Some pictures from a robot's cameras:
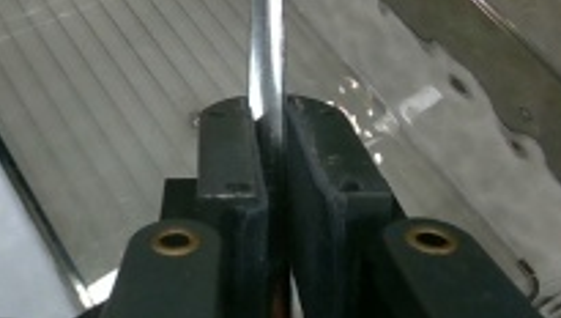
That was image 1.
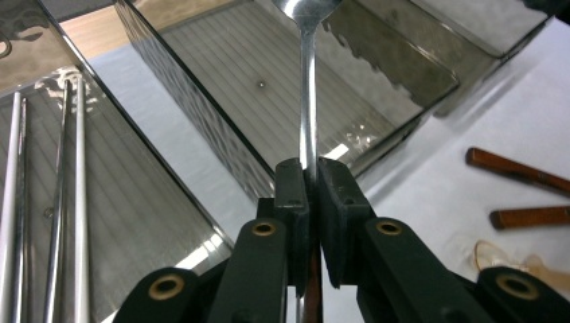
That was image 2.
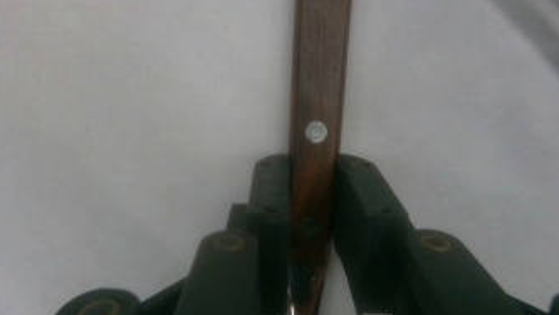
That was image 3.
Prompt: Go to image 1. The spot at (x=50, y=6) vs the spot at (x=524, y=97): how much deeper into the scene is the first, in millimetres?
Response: 45 mm.

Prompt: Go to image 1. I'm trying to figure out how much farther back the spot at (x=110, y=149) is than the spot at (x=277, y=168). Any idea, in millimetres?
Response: By about 131 mm.

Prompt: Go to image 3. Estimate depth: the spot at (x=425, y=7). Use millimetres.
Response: Approximately 107 mm.

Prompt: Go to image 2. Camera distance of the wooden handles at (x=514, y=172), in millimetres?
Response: It's about 250 mm away.

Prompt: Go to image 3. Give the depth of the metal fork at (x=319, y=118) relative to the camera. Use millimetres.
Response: The depth is 86 mm.

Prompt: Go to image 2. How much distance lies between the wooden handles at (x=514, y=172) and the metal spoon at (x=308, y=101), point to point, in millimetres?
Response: approx 250 mm

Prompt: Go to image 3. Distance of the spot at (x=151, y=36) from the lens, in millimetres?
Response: Estimated at 109 mm.

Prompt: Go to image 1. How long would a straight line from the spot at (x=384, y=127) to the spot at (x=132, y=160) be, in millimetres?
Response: Straight line: 106 mm.

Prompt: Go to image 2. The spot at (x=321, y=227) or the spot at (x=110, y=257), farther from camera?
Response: That's the spot at (x=110, y=257).

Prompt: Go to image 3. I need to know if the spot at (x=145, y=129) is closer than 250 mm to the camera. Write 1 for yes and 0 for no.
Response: 1

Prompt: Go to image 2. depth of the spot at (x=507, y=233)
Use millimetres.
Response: Maybe 230 mm.

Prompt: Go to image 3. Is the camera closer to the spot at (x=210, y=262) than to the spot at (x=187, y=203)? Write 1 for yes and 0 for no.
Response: 1

